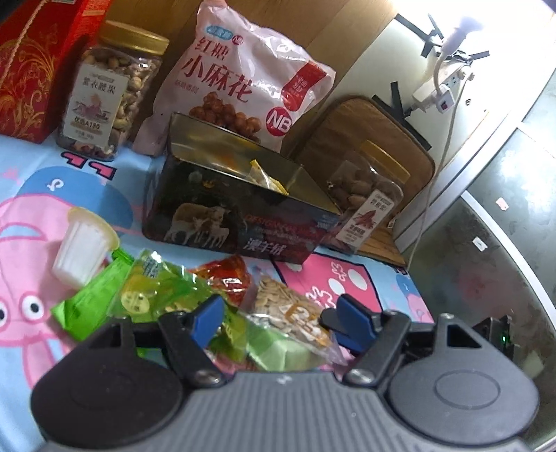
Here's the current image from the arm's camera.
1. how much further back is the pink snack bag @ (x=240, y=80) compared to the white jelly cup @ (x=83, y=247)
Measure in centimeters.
14.4 cm
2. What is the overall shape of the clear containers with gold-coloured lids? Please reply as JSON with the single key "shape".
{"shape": "cylindrical"}
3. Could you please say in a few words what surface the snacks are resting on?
A colourful patterned cloth
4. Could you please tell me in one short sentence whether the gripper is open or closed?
The gripper is open.
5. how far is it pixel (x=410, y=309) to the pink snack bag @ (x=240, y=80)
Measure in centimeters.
46.2 cm
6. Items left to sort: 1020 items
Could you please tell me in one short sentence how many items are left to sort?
There are 1020 items left to sort.
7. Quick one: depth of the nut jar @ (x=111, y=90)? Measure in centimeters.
18.6 cm
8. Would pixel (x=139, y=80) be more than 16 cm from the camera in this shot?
Yes
